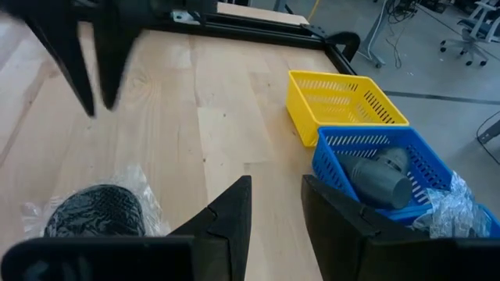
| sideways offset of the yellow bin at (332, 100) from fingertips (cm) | 12.3 to the right |
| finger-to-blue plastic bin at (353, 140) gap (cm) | 24.4 |
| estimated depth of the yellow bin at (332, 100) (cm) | 41.7 |
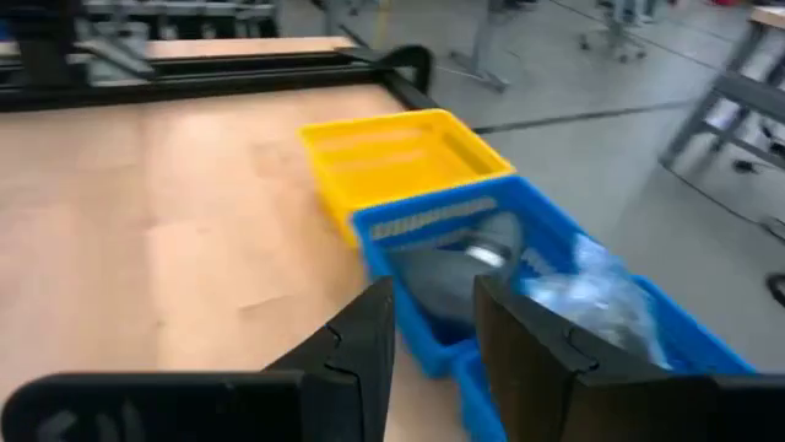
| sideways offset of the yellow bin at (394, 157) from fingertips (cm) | 1.1 to the left |
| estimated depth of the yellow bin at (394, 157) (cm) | 39.2 |
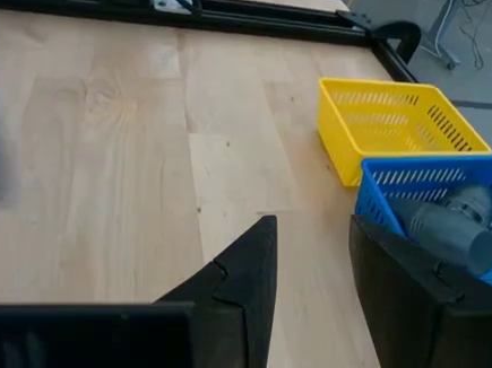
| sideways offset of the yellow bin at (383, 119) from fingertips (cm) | 11.3 to the right |
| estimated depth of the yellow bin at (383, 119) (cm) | 42.3 |
